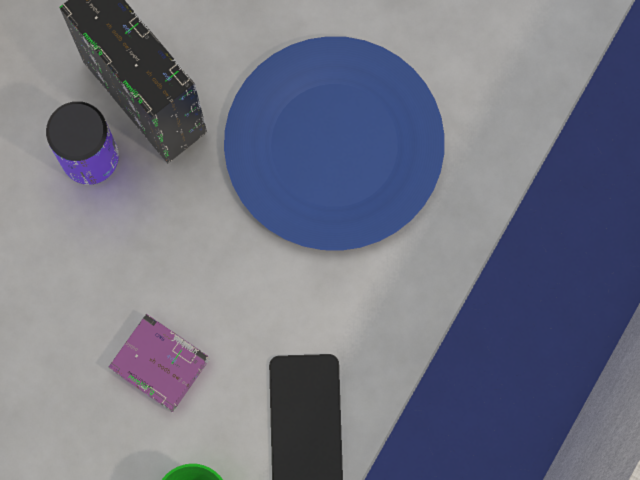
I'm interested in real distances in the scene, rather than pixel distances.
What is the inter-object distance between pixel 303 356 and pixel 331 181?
0.202 m

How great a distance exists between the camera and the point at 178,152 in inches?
87.46

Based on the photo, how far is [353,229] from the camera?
220.2 cm

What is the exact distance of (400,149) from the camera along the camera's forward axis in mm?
2227

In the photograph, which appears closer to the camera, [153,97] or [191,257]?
[153,97]

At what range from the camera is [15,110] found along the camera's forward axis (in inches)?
88.35

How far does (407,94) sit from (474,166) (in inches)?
4.38

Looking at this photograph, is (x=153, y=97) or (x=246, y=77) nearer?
(x=153, y=97)

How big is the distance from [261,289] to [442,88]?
30.9cm

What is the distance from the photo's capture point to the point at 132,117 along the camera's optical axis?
2.206 m

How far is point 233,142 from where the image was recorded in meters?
2.220

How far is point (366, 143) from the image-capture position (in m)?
2.229

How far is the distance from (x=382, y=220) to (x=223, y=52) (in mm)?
269

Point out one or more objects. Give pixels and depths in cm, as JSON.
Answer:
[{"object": "box", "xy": [137, 73], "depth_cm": 203.9}, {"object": "plate", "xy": [334, 143], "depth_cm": 223.0}]

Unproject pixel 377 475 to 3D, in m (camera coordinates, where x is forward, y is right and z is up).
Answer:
(2.825, 0.082, -0.337)

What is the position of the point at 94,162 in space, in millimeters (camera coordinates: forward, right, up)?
(2137, -244, 84)

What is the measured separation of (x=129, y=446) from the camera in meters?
2.168
